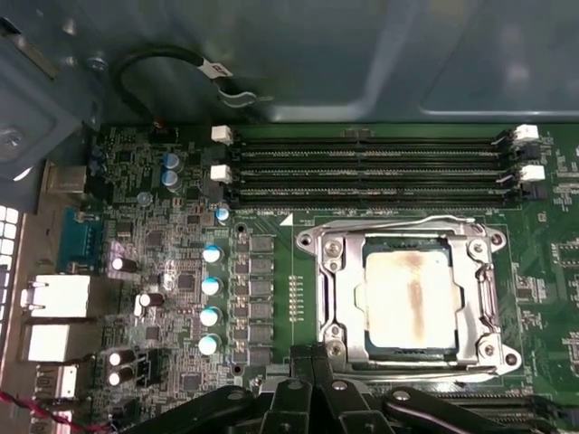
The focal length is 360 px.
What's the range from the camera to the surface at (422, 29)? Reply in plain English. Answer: In camera coordinates, the surface at (422, 29) has a depth of 0.127 meters.
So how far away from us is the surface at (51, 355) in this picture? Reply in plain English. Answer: The surface at (51, 355) is at a depth of 0.140 meters.
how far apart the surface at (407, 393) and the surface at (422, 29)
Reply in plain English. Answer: The vector from the surface at (407, 393) to the surface at (422, 29) has a length of 0.122 meters.
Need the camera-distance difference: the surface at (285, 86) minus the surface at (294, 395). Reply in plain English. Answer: In this image, the surface at (285, 86) is behind the surface at (294, 395) by roughly 0.062 meters.
